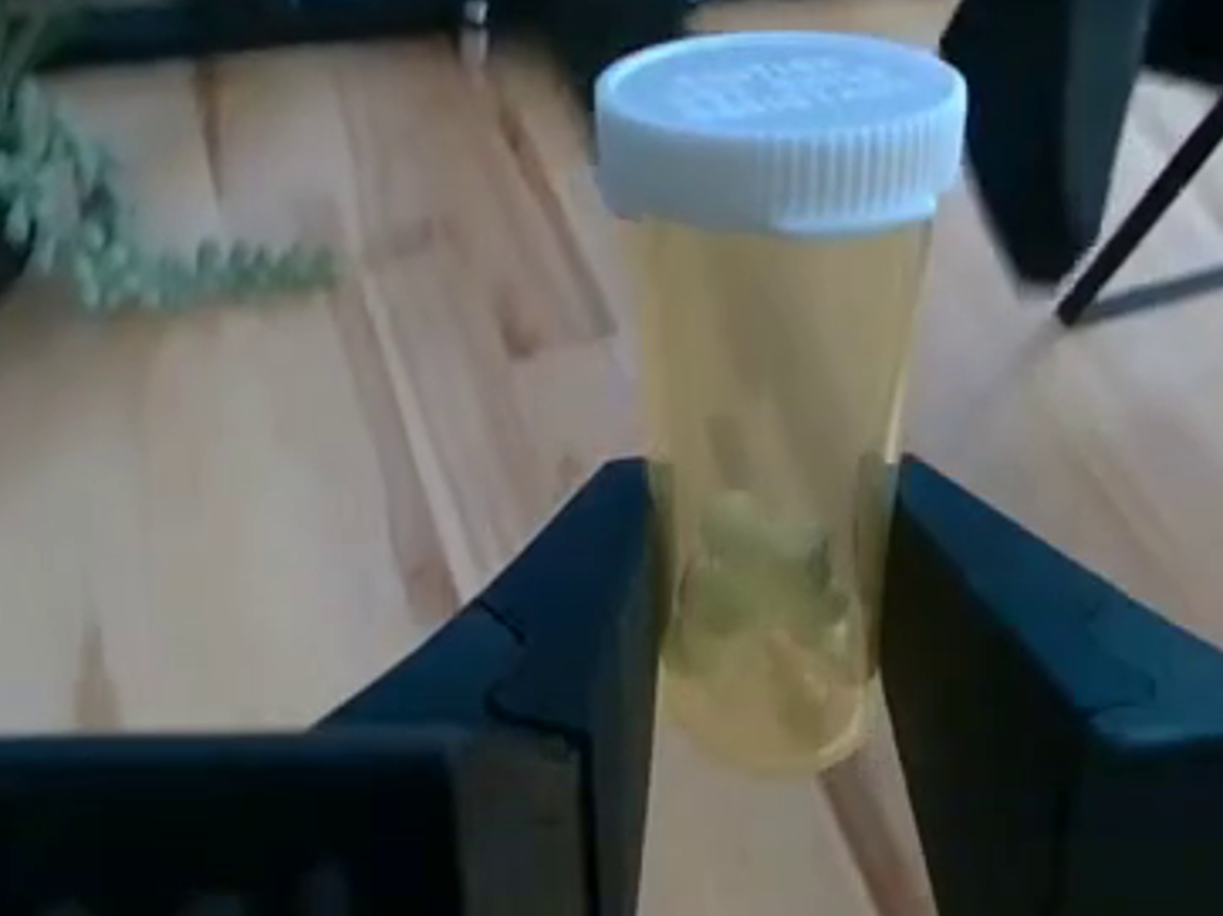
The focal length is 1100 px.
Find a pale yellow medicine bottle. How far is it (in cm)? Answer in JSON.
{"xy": [771, 400], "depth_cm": 8.4}
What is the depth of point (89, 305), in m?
0.364
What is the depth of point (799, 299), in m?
0.080
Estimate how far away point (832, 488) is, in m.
0.089
